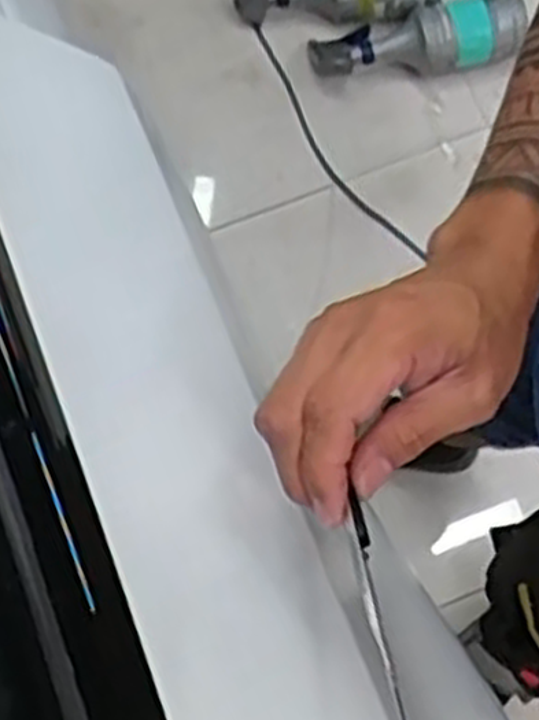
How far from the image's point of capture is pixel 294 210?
1.593 meters

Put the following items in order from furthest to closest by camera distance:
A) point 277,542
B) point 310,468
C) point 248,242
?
point 248,242, point 277,542, point 310,468

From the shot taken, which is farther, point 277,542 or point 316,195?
point 316,195

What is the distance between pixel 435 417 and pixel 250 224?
120.7 centimetres

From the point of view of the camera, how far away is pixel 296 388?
0.374 meters

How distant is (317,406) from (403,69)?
1.343 m

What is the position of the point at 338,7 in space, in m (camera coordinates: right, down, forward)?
(0.103, -0.522, 1.650)

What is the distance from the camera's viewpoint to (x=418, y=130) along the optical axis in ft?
5.319

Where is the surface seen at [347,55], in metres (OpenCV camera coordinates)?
(0.116, -0.445, 1.622)

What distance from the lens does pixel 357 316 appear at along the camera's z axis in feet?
1.244

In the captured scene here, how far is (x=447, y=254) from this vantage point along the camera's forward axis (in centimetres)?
42.7

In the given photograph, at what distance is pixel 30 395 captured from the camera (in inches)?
16.33

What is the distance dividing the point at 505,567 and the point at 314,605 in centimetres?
26.1

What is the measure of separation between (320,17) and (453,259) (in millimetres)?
1321

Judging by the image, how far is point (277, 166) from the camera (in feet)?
5.257

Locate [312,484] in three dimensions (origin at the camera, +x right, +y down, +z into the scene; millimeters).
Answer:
(15, 43, 366)

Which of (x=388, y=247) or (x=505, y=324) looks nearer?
(x=505, y=324)

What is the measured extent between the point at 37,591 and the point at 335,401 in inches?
5.01

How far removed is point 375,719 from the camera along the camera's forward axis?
430 mm

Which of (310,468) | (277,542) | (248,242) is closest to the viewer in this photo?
(310,468)

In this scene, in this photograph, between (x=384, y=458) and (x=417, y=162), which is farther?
(x=417, y=162)

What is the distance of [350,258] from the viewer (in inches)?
62.89

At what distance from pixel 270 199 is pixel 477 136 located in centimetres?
31.7
